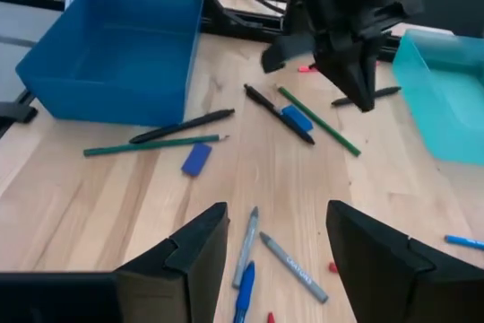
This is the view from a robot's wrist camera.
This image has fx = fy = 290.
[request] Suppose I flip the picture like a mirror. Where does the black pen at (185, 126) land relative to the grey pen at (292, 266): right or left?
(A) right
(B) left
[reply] (A)
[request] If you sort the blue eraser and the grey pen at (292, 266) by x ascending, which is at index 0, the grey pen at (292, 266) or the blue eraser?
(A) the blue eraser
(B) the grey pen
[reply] (A)
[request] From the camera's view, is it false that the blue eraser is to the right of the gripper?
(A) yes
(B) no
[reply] (A)
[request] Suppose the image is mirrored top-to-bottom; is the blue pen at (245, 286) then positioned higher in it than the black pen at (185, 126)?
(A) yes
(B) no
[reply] (A)
